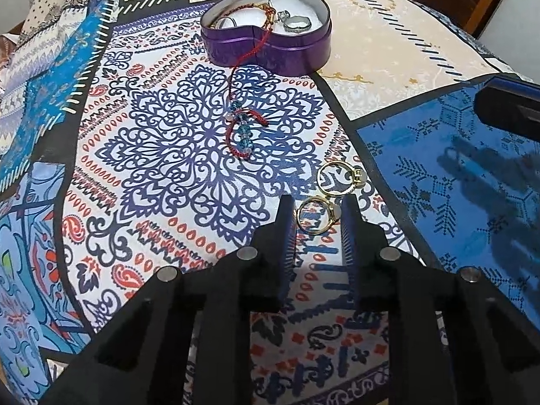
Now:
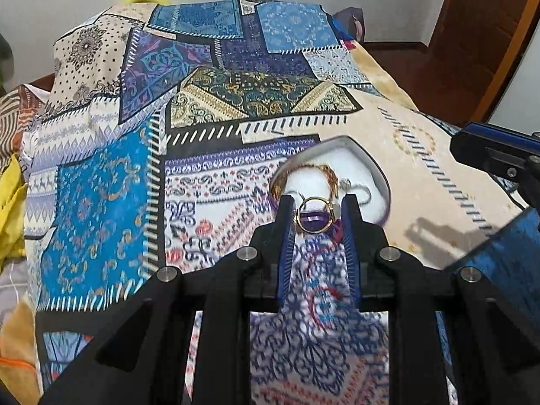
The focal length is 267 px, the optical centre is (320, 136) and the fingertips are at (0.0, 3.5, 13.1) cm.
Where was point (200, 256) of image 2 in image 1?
[124, 92]
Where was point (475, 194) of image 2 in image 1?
[440, 44]
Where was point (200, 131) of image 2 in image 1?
out of view
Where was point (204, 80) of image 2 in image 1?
out of view
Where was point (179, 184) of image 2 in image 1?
[122, 40]
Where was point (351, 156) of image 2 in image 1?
[297, 1]
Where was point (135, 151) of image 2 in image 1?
[87, 23]
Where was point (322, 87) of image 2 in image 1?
out of view
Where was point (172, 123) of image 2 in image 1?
out of view
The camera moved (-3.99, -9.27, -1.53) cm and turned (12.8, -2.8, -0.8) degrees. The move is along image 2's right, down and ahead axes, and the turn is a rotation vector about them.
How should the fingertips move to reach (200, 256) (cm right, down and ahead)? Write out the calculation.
Same point in image 1: (124, 92)
Lens distortion: too large to triangulate
Estimated depth ≈ 17.8 cm
Right of the camera ≈ -9.3 cm
Down from the camera ≈ 9.4 cm
Offset = (right, down, depth) - fingertips = (-9.3, 9.4, 17.8) - (0.0, 3.5, 13.1) = (-9.3, 5.9, 4.7) cm
Between the fingers? no
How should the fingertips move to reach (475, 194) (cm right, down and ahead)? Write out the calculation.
Same point in image 1: (440, 44)
Lens distortion: too large to triangulate
Estimated depth ≈ 24.1 cm
Right of the camera ≈ 16.3 cm
Down from the camera ≈ 6.0 cm
Offset = (right, down, depth) - fingertips = (16.3, 6.0, 24.1) - (0.0, 3.5, 13.1) = (16.3, 2.5, 11.0) cm
Between the fingers? no
